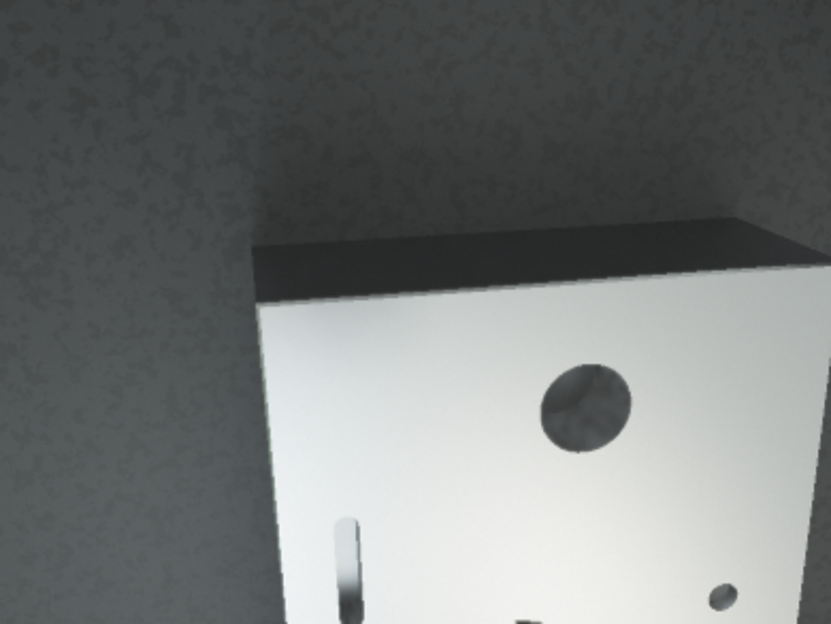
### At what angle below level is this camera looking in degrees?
approx. 71°

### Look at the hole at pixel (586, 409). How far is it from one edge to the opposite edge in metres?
approx. 0.016 m

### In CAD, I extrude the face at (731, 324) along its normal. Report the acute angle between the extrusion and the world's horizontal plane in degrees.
approx. 90°

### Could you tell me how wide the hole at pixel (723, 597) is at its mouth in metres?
approx. 0.006 m

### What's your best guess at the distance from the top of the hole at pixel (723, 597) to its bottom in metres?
approx. 0.003 m

